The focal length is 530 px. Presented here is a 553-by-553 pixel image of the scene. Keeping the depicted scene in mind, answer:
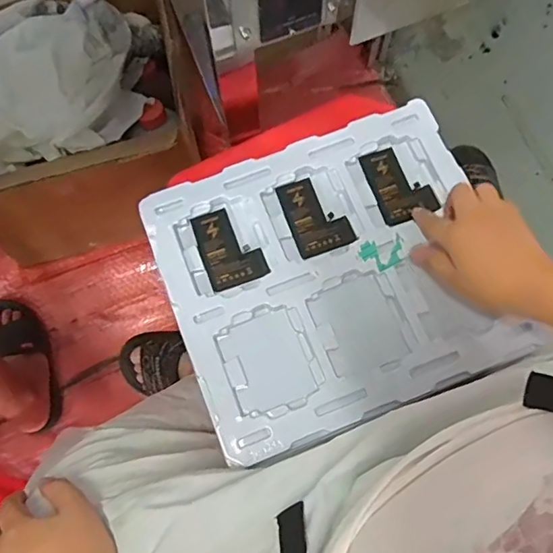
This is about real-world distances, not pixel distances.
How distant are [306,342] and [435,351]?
11.9 centimetres

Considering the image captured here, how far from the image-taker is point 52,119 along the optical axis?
743mm

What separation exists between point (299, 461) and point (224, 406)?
0.281 ft

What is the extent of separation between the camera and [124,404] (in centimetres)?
95.1

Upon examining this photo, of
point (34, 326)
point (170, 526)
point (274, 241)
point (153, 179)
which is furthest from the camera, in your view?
point (34, 326)

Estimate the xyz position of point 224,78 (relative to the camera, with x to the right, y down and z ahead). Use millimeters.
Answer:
(-52, -198, 528)

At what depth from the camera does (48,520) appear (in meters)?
0.399

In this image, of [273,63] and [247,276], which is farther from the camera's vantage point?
[273,63]

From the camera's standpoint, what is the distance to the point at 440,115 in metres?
1.191

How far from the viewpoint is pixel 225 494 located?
400 millimetres

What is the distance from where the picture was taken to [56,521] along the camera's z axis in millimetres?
399

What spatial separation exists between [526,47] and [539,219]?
0.424m

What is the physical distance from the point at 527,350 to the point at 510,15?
104.8 cm

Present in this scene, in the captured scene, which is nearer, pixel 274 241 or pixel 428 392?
pixel 428 392

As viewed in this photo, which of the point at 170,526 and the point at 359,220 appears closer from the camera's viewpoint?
the point at 170,526

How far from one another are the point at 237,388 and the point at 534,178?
90.9 cm

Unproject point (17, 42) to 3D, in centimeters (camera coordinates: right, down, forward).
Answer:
(-36.4, -32.8, 74.1)

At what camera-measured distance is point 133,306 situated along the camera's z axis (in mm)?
1004

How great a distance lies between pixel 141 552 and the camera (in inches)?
14.79

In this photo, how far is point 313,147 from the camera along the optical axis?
542mm

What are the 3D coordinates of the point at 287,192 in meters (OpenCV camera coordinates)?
(0.011, -0.086, 0.539)

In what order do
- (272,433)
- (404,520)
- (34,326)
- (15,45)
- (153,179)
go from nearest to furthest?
(404,520)
(272,433)
(15,45)
(153,179)
(34,326)

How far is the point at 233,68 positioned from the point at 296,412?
0.335 metres
